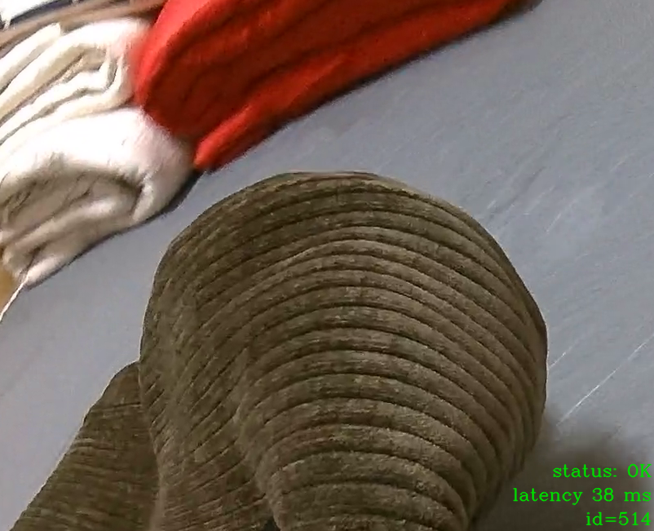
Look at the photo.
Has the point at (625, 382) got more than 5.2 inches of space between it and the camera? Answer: Yes
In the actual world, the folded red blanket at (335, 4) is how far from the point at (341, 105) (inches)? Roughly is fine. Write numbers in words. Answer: Six inches
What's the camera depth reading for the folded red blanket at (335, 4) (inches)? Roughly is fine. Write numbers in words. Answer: Twenty-nine inches
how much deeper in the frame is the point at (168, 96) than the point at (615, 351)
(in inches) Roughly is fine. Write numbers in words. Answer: Twenty-two inches
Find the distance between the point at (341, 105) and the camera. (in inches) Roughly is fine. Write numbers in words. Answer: Thirty-two inches
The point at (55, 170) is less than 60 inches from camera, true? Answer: Yes
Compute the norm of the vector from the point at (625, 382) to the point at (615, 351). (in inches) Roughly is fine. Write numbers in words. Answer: One inch
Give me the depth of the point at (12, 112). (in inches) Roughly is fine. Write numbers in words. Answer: Thirty-eight inches
